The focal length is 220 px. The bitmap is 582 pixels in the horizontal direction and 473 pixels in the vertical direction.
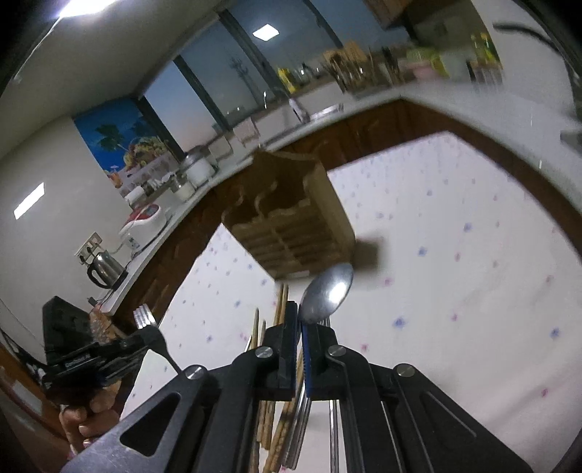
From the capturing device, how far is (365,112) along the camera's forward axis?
1.025m

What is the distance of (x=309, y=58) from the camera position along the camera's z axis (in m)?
1.354

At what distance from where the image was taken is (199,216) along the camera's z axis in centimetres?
142.5

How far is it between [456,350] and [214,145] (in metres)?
2.227

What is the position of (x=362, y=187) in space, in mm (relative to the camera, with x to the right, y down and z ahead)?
(141, -133, 450)

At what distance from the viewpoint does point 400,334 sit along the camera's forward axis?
197 mm

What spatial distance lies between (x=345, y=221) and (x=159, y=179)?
220.9 centimetres

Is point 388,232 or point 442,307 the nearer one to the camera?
point 442,307

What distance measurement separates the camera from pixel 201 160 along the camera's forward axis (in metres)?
1.744

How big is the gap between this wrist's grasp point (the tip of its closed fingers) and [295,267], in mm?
206

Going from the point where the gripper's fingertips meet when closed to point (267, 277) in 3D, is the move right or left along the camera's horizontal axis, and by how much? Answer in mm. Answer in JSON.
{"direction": "left", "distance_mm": 50}

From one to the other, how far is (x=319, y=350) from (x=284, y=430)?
0.171 metres

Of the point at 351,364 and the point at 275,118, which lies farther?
the point at 275,118

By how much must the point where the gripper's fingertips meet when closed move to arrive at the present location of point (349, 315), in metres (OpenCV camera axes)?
(0.062, 0.040, 0.120)

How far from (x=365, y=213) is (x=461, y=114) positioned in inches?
15.80

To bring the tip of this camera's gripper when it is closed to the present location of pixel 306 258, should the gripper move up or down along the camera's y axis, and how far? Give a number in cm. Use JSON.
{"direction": "up", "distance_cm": 2.4}

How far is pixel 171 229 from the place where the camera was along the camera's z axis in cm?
119.3

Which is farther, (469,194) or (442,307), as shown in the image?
(469,194)

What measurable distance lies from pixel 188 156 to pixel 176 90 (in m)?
0.894

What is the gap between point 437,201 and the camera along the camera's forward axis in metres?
0.295

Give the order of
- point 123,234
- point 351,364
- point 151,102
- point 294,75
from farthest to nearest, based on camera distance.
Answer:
point 151,102 > point 294,75 > point 123,234 > point 351,364

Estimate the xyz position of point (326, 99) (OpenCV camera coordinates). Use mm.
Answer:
(238, -1150, 1432)

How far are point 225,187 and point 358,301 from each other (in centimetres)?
150.4

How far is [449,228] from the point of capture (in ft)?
0.814

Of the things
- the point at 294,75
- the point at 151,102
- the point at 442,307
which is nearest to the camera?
the point at 442,307

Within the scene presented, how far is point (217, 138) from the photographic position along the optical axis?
1.877 meters

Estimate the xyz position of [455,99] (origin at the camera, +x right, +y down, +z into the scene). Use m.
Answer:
(0.513, -0.484, 0.456)
